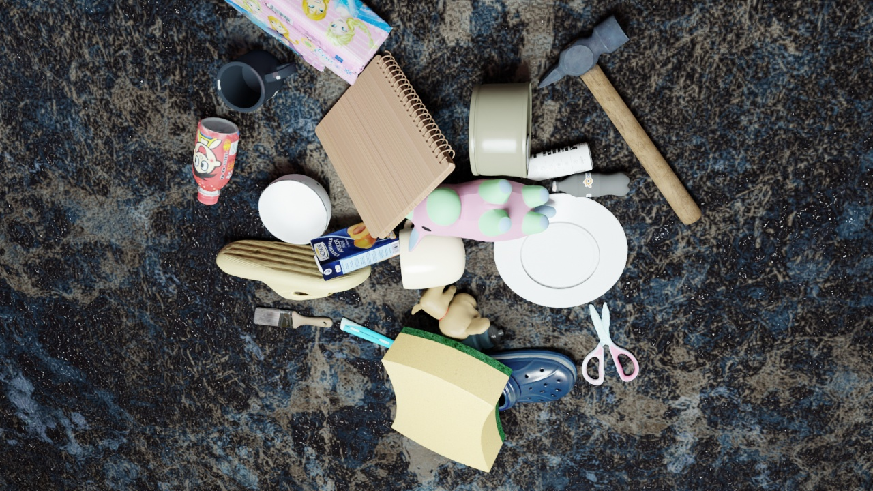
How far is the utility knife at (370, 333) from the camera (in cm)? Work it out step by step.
Opposite edges: (340, 322), (391, 345)
Actual size across the view ~ 10.1 cm
Apparent size = sqrt((391 - 340)**2 + (345 - 322)**2) = 56 px
Focal length ~ 630 px
Distance = focal length * actual size / apparent size = 630 * 10.1 / 56 = 113.6 cm
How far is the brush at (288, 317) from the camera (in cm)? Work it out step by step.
Opposite edges: (253, 315), (333, 324)
Actual size across the view ~ 14.6 cm
Apparent size = sqrt((333 - 253)**2 + (324 - 315)**2) = 81 px
Distance = focal length * actual size / apparent size = 630 * 14.6 / 81 = 113.6 cm
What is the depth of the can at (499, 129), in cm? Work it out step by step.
Opposite edges: (501, 84), (498, 176)
Actual size across the view ~ 12.5 cm
Apparent size = sqrt((501 - 498)**2 + (176 - 84)**2) = 92 px
Distance = focal length * actual size / apparent size = 630 * 12.5 / 92 = 85.6 cm
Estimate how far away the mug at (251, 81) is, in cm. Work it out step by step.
Opposite edges: (232, 109), (293, 62)
Actual size across the view ~ 10.9 cm
Apparent size = sqrt((293 - 232)**2 + (109 - 62)**2) = 77 px
Distance = focal length * actual size / apparent size = 630 * 10.9 / 77 = 89.2 cm
